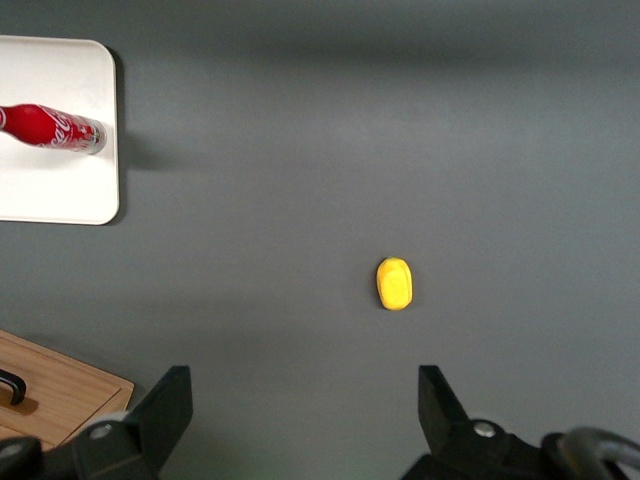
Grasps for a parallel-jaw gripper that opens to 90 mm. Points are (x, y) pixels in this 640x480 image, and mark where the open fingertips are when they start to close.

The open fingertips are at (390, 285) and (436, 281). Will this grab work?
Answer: No

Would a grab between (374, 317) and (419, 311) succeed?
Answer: No

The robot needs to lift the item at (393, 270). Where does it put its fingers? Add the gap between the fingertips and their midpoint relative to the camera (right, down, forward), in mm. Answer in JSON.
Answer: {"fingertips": [[369, 282], [415, 280]], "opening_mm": 70, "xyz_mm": [104, 62, 590]}

